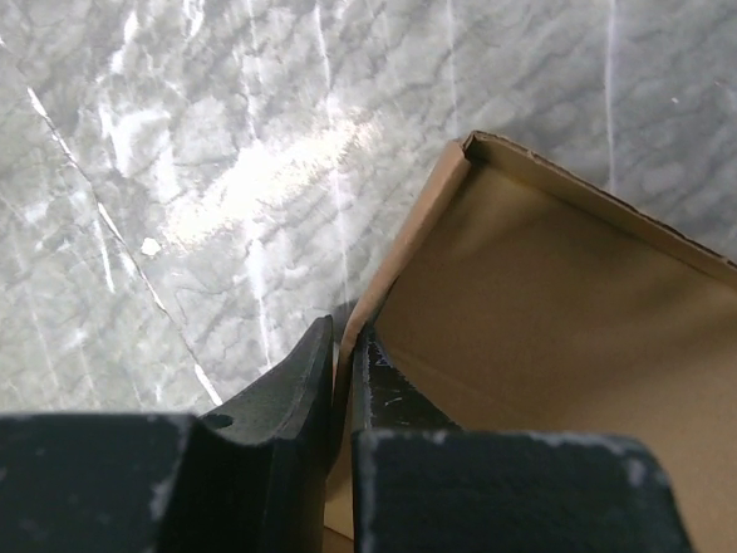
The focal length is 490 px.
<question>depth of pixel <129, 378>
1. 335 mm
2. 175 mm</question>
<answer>2.</answer>
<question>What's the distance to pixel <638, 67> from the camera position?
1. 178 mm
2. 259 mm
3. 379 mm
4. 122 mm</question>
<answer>4.</answer>
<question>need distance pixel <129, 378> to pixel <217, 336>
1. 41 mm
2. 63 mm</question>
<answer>1.</answer>
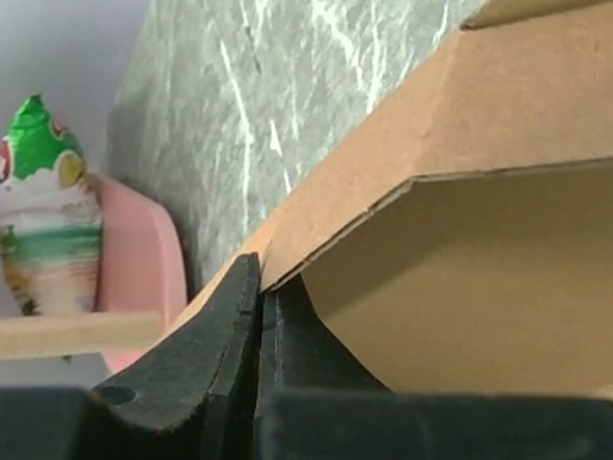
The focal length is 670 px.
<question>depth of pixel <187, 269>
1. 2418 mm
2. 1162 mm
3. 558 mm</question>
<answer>3.</answer>
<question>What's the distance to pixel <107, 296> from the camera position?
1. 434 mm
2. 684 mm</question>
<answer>2.</answer>
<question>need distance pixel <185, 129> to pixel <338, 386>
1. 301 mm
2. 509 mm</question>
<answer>2.</answer>
